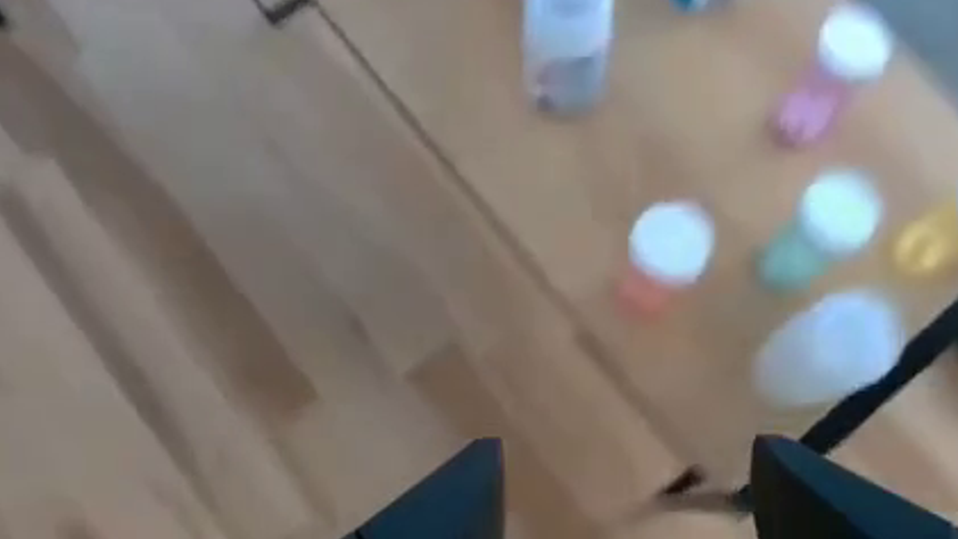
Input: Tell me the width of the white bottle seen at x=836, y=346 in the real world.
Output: 3.2 centimeters
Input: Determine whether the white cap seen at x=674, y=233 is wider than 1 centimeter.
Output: yes
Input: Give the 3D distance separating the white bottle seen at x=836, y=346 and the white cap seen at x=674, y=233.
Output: 6.5 centimeters
